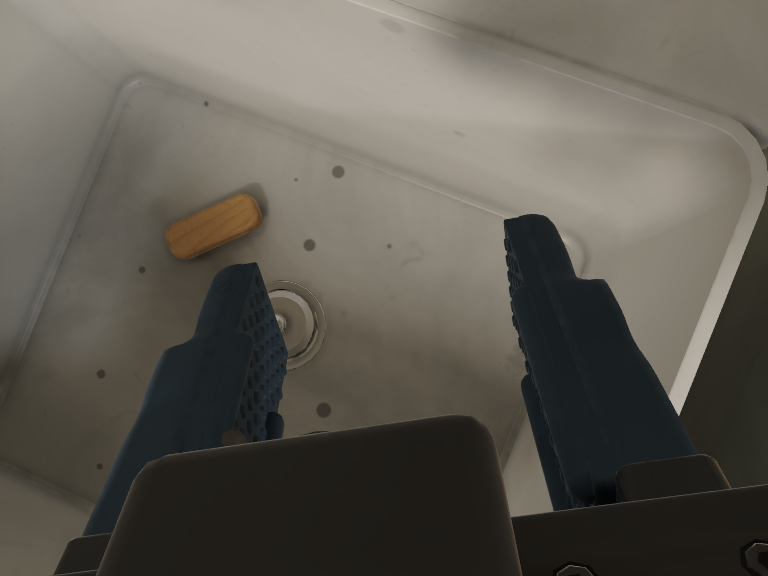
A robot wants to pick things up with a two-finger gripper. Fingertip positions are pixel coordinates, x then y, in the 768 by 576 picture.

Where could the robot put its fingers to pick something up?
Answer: [[210, 203], [231, 255]]

